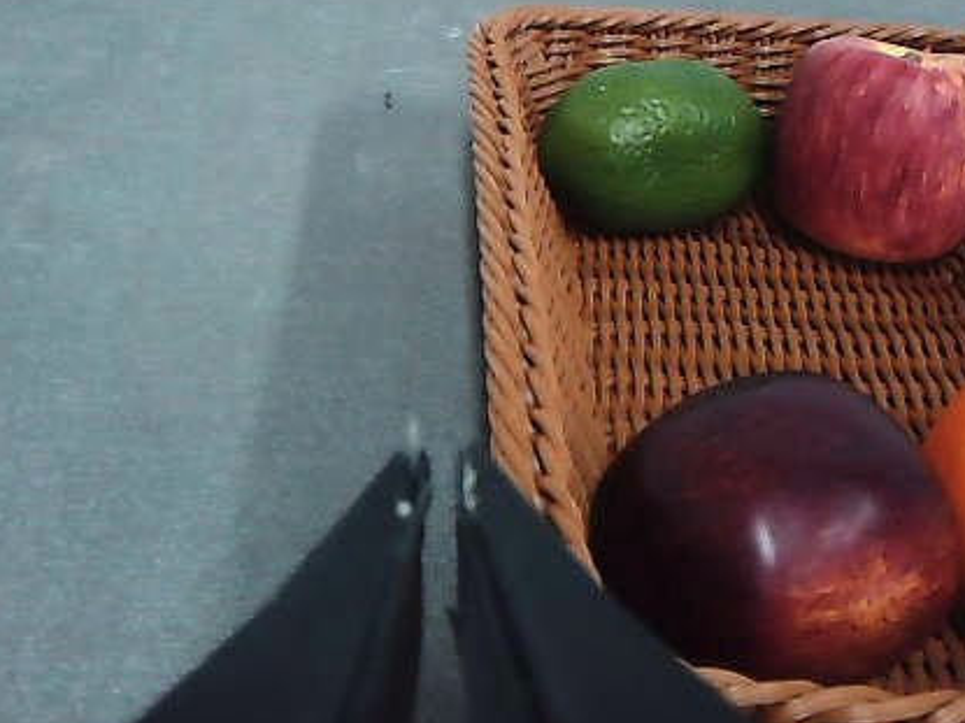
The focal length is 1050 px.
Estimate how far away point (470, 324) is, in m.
0.338
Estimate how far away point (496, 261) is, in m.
0.259
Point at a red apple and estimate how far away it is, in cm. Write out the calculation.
Position in the image: (894, 133)
Edge pixels: (871, 257), (907, 50)
Apparent size = sqrt((907 - 871)**2 + (257 - 50)**2) = 210 px
True size ~ 6.6 cm
Distance from the camera = focal length * true size / apparent size = 1050 * 6.6 / 210 = 33.0 cm
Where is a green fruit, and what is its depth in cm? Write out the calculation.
Position in the image: (649, 145)
Edge pixels: (643, 61), (662, 232)
Apparent size = sqrt((662 - 643)**2 + (232 - 61)**2) = 172 px
True size ~ 5.7 cm
Distance from the camera = focal length * true size / apparent size = 1050 * 5.7 / 172 = 34.8 cm
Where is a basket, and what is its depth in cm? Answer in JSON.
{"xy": [603, 331], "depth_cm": 32.0}
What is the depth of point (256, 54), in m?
0.505
